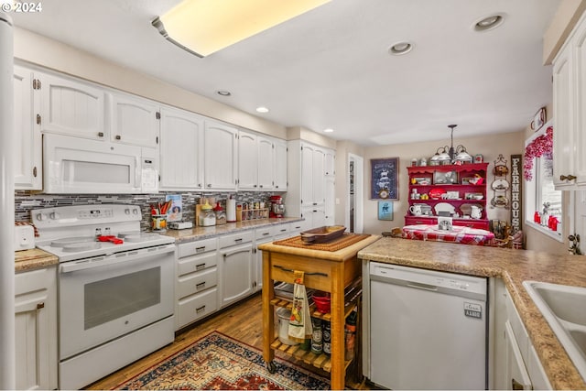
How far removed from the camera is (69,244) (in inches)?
77.2

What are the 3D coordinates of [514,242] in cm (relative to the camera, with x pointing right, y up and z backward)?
(286, -60, -345)

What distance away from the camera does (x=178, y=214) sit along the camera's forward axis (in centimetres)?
296

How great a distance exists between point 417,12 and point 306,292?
6.12 feet

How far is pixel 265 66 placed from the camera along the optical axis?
7.35 ft

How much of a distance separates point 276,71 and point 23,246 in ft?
7.36

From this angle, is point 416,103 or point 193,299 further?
point 416,103

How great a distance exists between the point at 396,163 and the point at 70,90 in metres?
5.50

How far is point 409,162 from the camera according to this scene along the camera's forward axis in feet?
18.8

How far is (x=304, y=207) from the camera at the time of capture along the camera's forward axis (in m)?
4.35

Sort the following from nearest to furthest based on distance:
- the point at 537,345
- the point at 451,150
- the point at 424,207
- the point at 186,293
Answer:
the point at 537,345
the point at 186,293
the point at 451,150
the point at 424,207

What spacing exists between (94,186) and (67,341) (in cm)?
109

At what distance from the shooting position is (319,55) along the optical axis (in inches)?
81.0

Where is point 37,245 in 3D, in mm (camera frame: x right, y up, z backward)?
(-1820, -359, -1901)

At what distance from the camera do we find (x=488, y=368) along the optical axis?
137 cm

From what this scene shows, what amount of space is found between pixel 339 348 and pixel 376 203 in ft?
15.9

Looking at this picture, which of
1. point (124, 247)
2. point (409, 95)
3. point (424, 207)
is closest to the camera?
point (124, 247)

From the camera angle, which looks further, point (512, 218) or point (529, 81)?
point (512, 218)

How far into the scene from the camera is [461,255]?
1.63 m

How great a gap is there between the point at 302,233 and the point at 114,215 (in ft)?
5.64

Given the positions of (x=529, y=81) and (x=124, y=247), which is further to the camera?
(x=529, y=81)

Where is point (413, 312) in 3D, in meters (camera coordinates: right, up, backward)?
(0.70, -0.68, -1.54)

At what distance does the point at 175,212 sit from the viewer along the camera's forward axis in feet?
9.61
